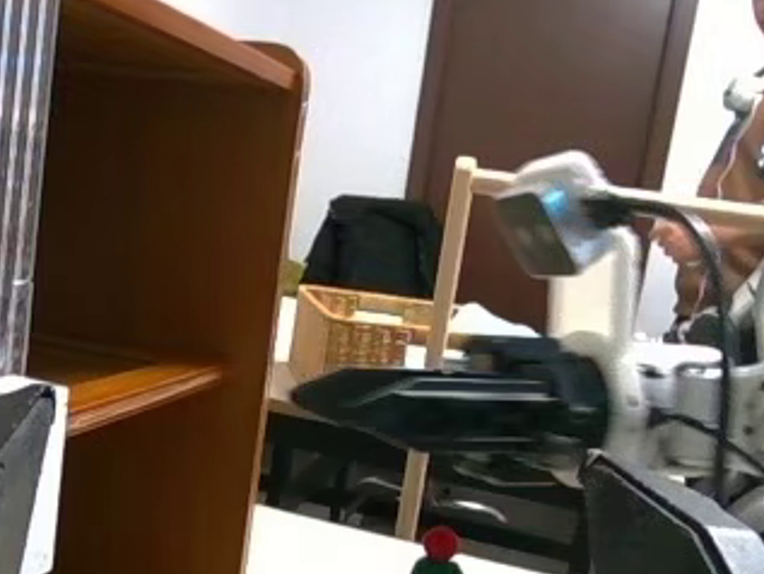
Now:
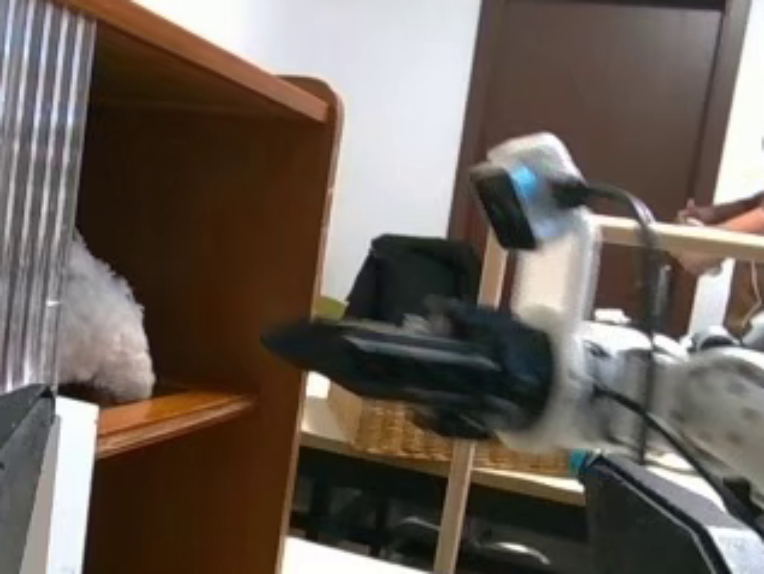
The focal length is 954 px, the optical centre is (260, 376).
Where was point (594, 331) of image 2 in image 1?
moved
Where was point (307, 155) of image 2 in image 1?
[273, 123]
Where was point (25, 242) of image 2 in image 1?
out of view
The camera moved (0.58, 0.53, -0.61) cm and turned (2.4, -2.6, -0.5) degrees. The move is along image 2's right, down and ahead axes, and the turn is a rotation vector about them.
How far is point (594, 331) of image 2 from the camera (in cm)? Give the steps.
Match in image 1: it moved, so can't triangulate
Estimated depth ≈ 41.4 cm
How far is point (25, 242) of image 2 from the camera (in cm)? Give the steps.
Match in image 1: out of view, so can't triangulate
Estimated depth ≈ 30.1 cm
